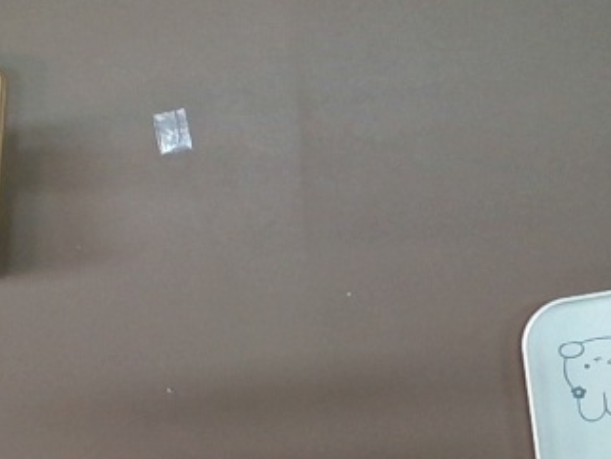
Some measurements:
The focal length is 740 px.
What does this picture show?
A mostly bare brown surface with a small piece of shiny clear plastic, a few pale specks, part of a pale tray-like item with a cartoon drawing, and the edge of something brownish on the left.
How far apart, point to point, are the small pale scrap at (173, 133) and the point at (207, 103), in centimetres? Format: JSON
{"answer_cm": 3.3}
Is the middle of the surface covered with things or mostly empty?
Mostly empty
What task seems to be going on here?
It isn't clear, but it may be clearing bits of litter off a surface.
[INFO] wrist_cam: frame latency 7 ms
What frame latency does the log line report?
The log line reports a frame latency of 7 ms.
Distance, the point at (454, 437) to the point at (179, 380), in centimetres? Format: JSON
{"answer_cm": 21.1}
